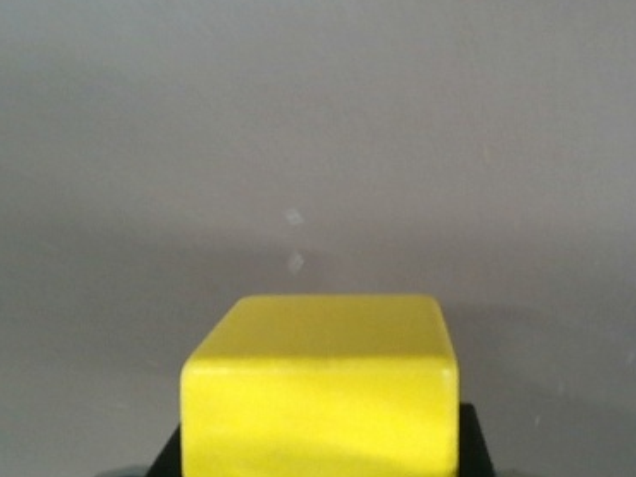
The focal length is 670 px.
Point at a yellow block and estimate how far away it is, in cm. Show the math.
Position in the image: (318, 417)
Opposite edges: (184, 451), (456, 451)
Size in the image = 456 - 184 = 272 px
Actual size: about 4.9 cm
Distance = focal length * actual size / size in the image = 670 * 4.9 / 272 = 12.1 cm
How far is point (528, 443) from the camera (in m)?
0.23
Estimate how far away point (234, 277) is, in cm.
22.9
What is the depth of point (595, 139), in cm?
21.6
